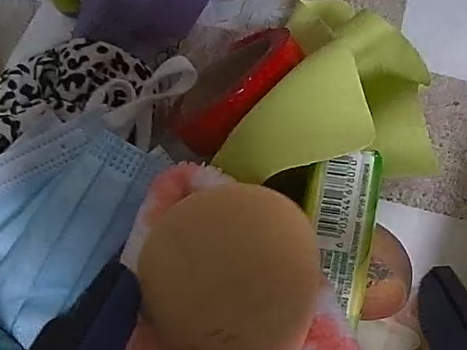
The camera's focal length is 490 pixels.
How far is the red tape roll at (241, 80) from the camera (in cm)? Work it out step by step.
Actual size ≈ 5.6 cm
Opposite edges: (181, 143), (286, 29)
Size in pixels = √((286 - 181)² + (143 - 29)²) = 155 px
Depth = focal length · actual size / size in pixels = 490 · 5.6 / 155 = 17.7 cm
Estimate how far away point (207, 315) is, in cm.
11.0
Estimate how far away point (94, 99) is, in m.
0.178
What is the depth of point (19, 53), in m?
0.243
